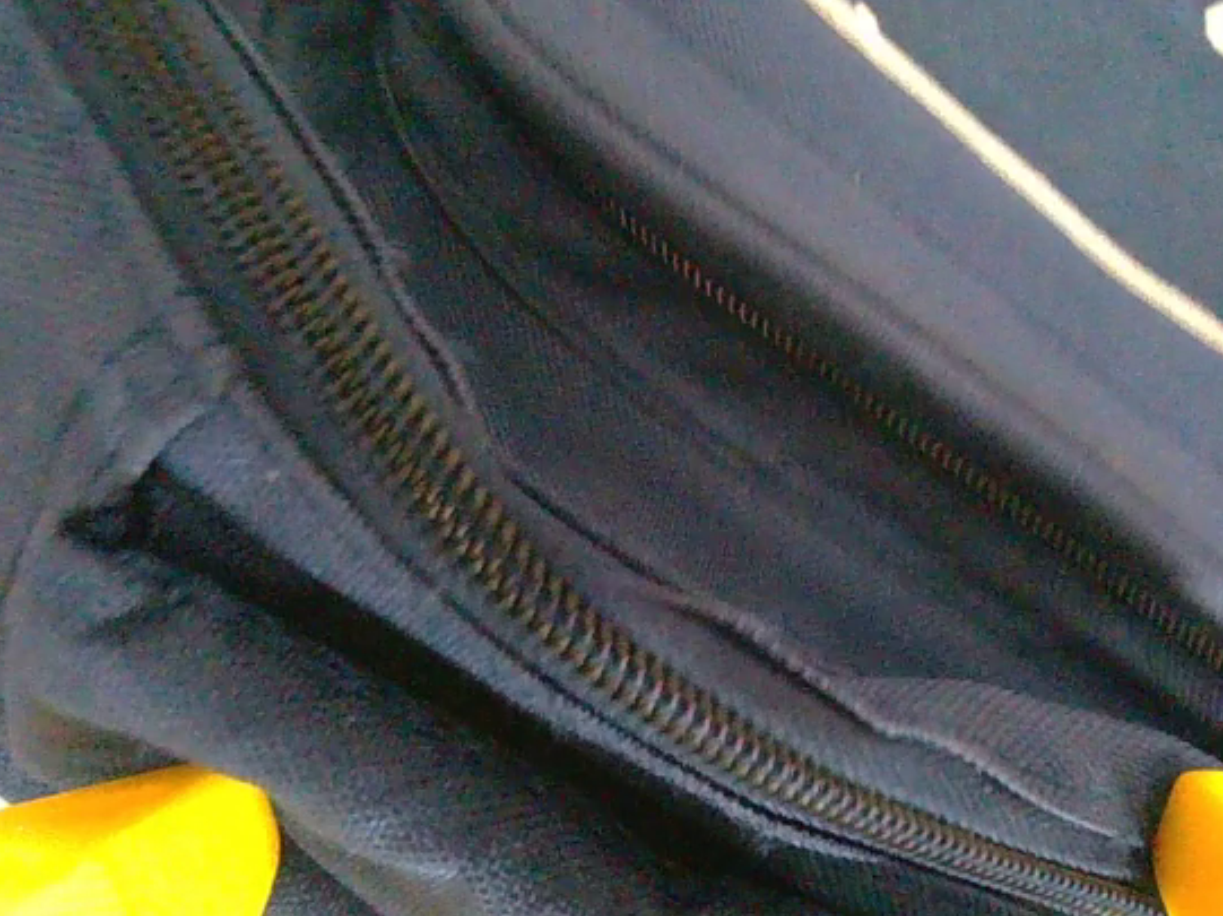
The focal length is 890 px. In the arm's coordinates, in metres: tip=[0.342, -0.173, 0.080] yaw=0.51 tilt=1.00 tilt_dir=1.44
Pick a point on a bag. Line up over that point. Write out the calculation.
Bag: pixel (606, 625)
Spot straight below the gripper: (715, 812)
Error right in the picture ≈ -0.018 m
Error up in the picture ≈ 0.018 m
Picture right, in the arm's axes = (cos(yaw), sin(yaw)) = (cos(0.51), sin(0.51)) = (0.873, 0.488)
Picture up, in the arm's axes = (-sin(yaw), cos(yaw)) = (-0.488, 0.873)
Move = error right * picture right + error up * picture up = -0.018 * (0.873, 0.488) + 0.018 * (-0.488, 0.873) = (-0.024, 0.007) m
Goal = tip + move = (0.342, -0.173) + (-0.024, 0.007) = (0.318, -0.166) m
Distance to move = sqrt((-0.024)^2 + 0.007^2) = 0.025 m
Lined up to begin with (within 0.02 m)? 0.025 >= 0.02, so no
